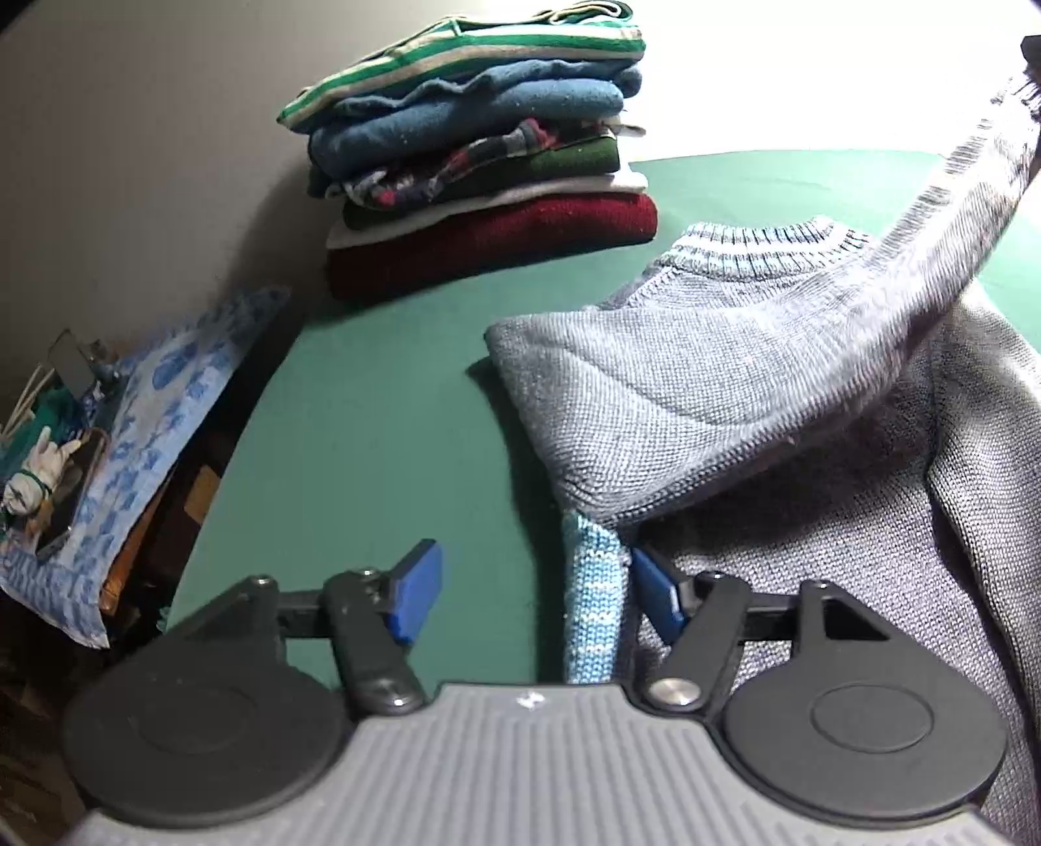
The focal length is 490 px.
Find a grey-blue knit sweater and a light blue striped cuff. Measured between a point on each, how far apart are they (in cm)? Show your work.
Grey-blue knit sweater: pixel (768, 391), depth ≈ 15.1 cm
Light blue striped cuff: pixel (596, 606), depth ≈ 13.2 cm
Gap in the image plane ≈ 8.8 cm
Depth gap = 15.1 - 13.2 = 1.9 cm
Total distance = sqrt(gap in the image plane^2 + depth gap^2) = sqrt(8.8^2 + 1.9^2) = 9.0 cm
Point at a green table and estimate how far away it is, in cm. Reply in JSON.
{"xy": [365, 423], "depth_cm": 26.3}
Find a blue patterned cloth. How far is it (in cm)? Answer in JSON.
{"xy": [137, 443], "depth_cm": 35.0}
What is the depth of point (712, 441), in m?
0.146
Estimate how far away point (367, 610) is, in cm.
8.3
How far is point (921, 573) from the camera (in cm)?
12.6
